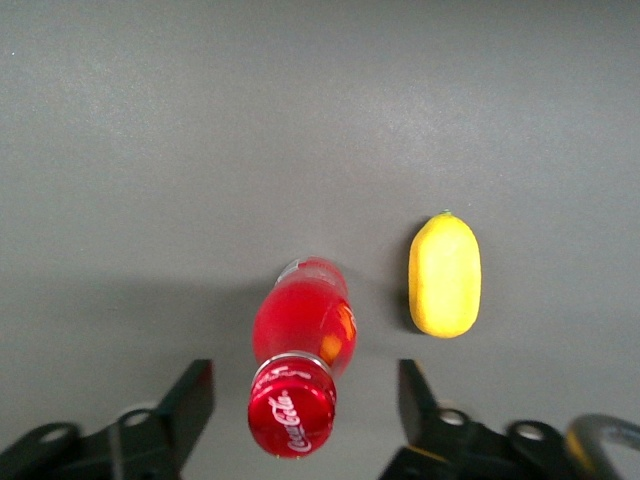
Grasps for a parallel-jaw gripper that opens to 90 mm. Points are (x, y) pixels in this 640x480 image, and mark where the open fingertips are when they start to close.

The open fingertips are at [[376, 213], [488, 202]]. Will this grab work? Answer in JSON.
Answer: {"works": false, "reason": "slips"}

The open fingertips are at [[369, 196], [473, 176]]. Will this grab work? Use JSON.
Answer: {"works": false, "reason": "misses"}

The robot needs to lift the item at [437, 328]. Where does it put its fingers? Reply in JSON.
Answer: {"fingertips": [[380, 285], [491, 278]]}

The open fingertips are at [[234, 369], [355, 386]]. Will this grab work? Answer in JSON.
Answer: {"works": true}

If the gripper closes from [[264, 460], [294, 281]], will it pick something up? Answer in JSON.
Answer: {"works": true}

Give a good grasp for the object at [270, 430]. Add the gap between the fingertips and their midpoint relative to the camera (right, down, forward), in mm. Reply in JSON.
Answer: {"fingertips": [[229, 367], [361, 384]], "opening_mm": 50, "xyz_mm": [-11, 51, 144]}

